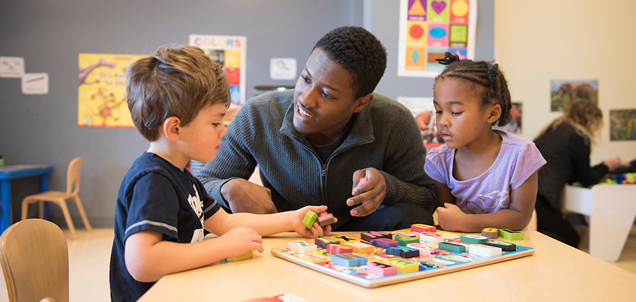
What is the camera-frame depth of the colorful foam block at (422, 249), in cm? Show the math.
Edges: (406, 244), (430, 254)
Real size parallel to the image plane ~ 4.5 cm
Apparent size = sqrt((430 - 406)**2 + (254 - 244)**2) = 26 px
Focal length ~ 410 px
Depth = focal length * real size / apparent size = 410 * 4.5 / 26 = 71.0 cm
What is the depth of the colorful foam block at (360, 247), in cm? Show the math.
Edges: (343, 244), (374, 247)
Real size parallel to the image plane ~ 5.6 cm
Apparent size = sqrt((374 - 343)**2 + (247 - 244)**2) = 31 px
Depth = focal length * real size / apparent size = 410 * 5.6 / 31 = 74.1 cm
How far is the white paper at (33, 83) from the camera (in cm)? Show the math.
Edges: (21, 83), (48, 83)
Real size parallel to the image plane ~ 25.4 cm
Apparent size = 48 - 21 = 27 px
Depth = focal length * real size / apparent size = 410 * 25.4 / 27 = 385.7 cm
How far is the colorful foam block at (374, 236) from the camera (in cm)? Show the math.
Edges: (360, 238), (391, 233)
Real size parallel to the image plane ~ 6.4 cm
Apparent size = sqrt((391 - 360)**2 + (238 - 233)**2) = 31 px
Depth = focal length * real size / apparent size = 410 * 6.4 / 31 = 84.6 cm
